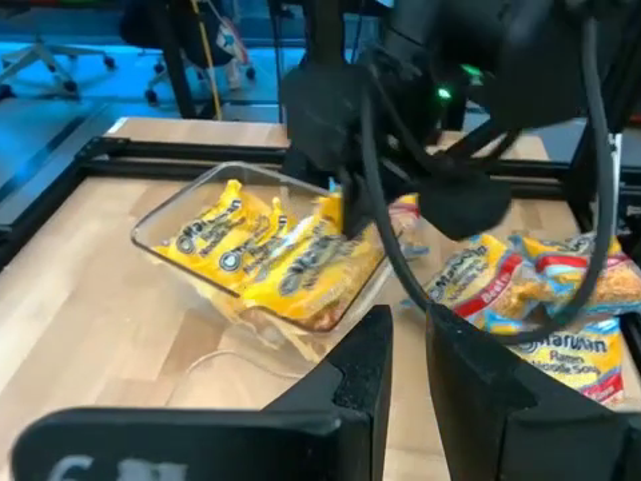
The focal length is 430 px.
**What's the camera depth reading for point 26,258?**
570 millimeters

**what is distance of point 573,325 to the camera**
375 millimeters

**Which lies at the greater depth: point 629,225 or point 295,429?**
point 629,225

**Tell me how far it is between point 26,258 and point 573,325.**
628 millimeters

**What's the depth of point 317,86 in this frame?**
251 millimeters

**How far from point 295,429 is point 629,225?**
739 millimeters

